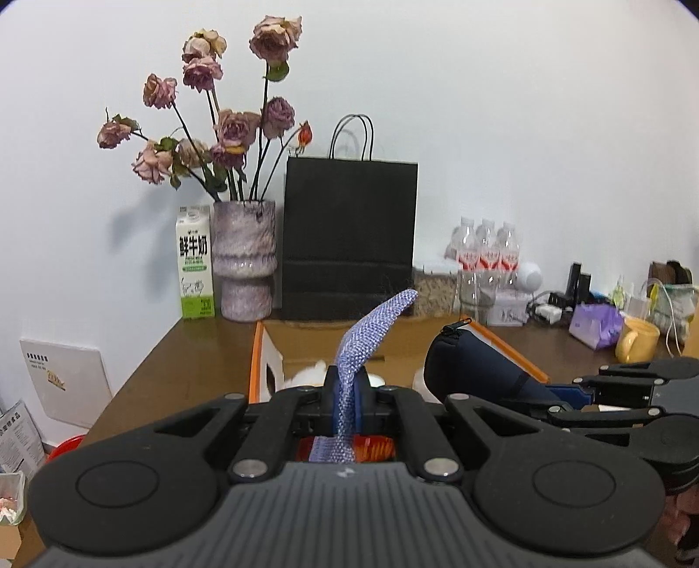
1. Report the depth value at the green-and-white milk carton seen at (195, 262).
61.7 centimetres
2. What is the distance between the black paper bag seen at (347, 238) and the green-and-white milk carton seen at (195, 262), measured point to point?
31.6 centimetres
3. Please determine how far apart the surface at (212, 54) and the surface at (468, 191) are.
63.6 centimetres
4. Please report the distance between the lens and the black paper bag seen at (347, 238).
62.5 centimetres
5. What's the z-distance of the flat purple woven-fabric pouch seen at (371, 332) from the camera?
14.6 centimetres
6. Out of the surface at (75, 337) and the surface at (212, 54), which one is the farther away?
The surface at (75, 337)
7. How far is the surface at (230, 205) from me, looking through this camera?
56.8 centimetres
